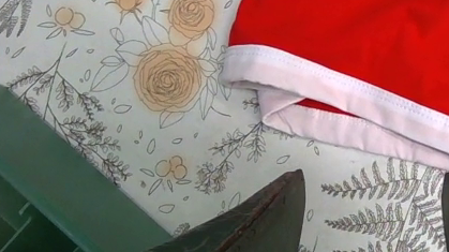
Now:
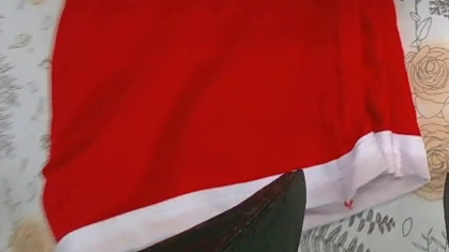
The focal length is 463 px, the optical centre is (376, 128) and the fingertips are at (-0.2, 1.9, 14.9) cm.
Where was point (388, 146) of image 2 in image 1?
out of view
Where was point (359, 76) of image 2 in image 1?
out of view
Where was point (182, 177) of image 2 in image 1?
[364, 63]
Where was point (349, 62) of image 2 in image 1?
out of view
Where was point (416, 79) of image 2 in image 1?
out of view
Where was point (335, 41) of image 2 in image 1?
out of view
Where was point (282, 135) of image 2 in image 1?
out of view
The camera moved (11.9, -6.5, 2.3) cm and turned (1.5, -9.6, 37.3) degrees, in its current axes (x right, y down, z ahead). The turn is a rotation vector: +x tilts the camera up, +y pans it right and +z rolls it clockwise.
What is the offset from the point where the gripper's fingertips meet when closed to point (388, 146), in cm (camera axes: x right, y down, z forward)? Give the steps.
Match in image 1: out of view, so can't triangulate
Depth ≈ 22.1 cm
Right of the camera = (x - centre x) · depth / focal length = (388 - 376) · 22.1 / 463 = 0.6 cm
Down from the camera = (y - centre y) · depth / focal length = (146 - 128) · 22.1 / 463 = 0.9 cm
Offset = (right, down, depth) - fingertips = (0.6, 0.9, 22.1) - (-0.2, 1.9, 14.9) = (0.8, -1.0, 7.2) cm
Between the fingers? no
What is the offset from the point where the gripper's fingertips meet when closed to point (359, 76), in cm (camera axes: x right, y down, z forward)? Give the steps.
Match in image 1: out of view, so can't triangulate
Depth ≈ 22.5 cm
Right of the camera = (x - centre x) · depth / focal length = (359 - 376) · 22.5 / 463 = -0.8 cm
Down from the camera = (y - centre y) · depth / focal length = (76 - 128) · 22.5 / 463 = -2.5 cm
Offset = (right, down, depth) - fingertips = (-0.8, -2.5, 22.5) - (-0.2, 1.9, 14.9) = (-0.6, -4.4, 7.6) cm
Between the fingers? no
